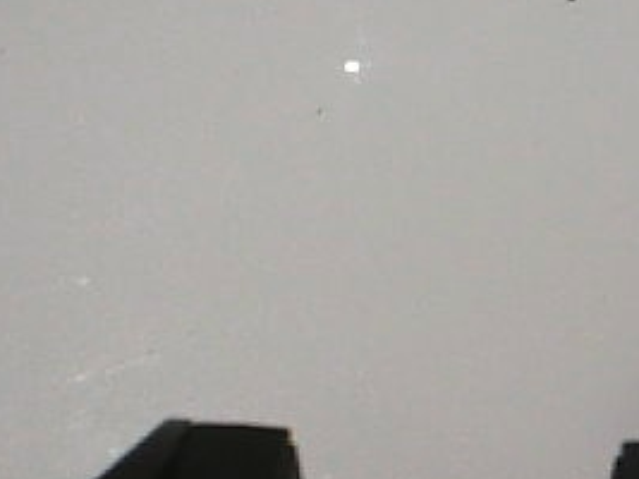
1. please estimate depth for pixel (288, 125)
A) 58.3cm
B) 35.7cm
A
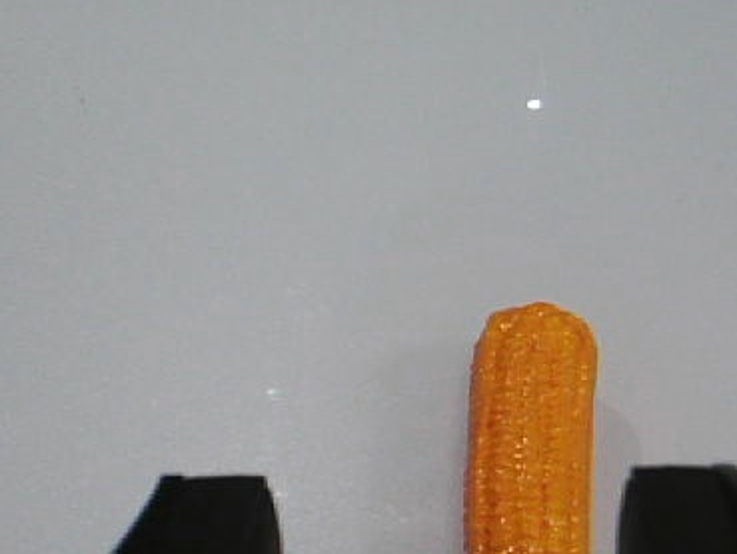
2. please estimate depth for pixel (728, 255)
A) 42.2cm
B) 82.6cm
A
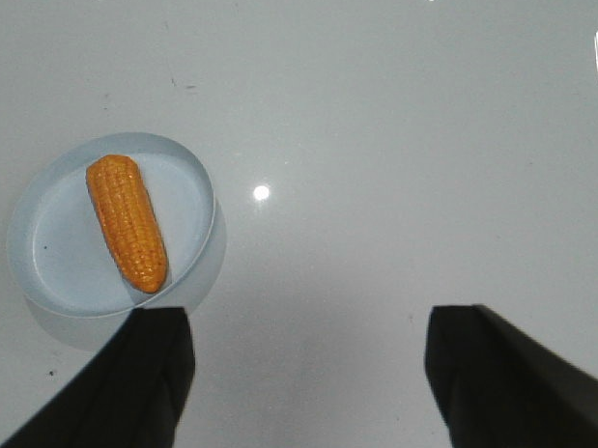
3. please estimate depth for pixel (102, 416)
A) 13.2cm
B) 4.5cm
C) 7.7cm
C
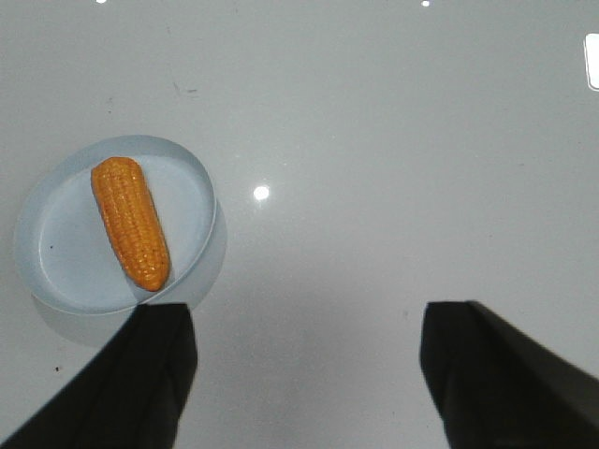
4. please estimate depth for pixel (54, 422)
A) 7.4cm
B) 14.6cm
A
